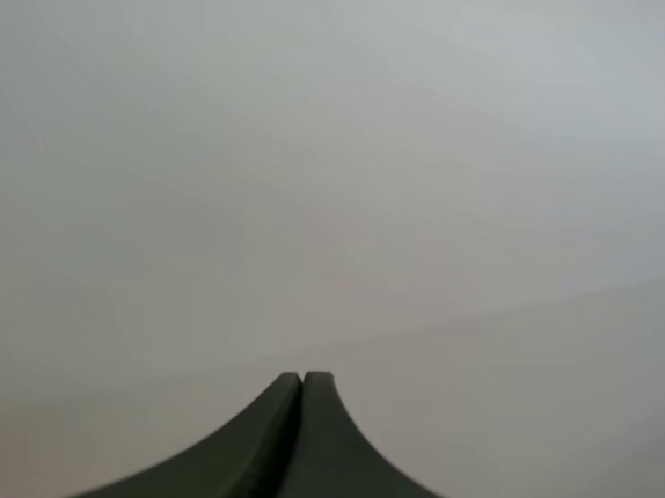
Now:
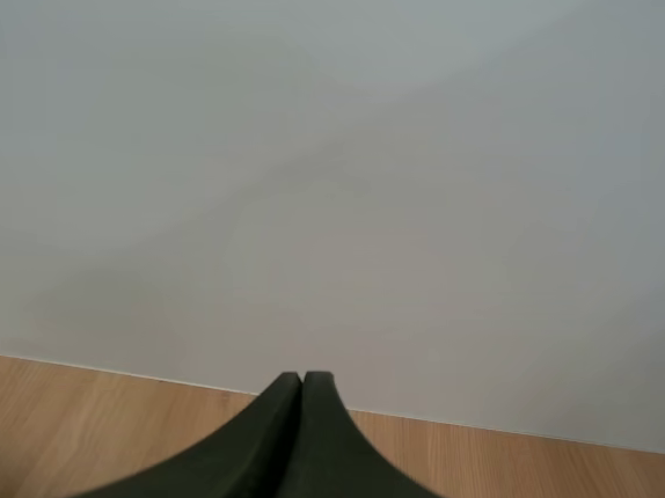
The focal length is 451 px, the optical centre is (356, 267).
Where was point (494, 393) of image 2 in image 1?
out of view
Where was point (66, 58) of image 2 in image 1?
[82, 263]
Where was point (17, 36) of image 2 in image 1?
[53, 242]
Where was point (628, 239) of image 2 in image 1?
[466, 475]
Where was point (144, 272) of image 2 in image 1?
[73, 420]
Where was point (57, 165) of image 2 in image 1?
[37, 325]
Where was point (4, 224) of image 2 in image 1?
out of view
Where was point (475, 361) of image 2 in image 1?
out of view
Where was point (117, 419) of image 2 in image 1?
out of view
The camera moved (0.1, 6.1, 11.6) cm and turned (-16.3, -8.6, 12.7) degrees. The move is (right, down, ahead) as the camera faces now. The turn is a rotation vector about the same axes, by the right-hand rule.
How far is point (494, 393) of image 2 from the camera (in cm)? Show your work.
Match in image 1: out of view, so can't triangulate
Depth ≈ 44.3 cm
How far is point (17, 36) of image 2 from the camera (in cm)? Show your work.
Match in image 1: (53, 242)
Lens distortion: small
Corrected for the turn = (53, 242) rotated by (16.3, 8.6, -12.7) degrees = (122, 175)
Shift in y = 175 − 36 = 139 px
Pixels from centre = 175 − 267 = -92 px
Depth = (focal length × move down − pixels from centre × move ahead) / shift = (451 × 6.1 − (-92) × 11.6) / 139 = (2751.1 − (-1067.2)) / 139 = 3818.3 / 139 = 27.5 cm
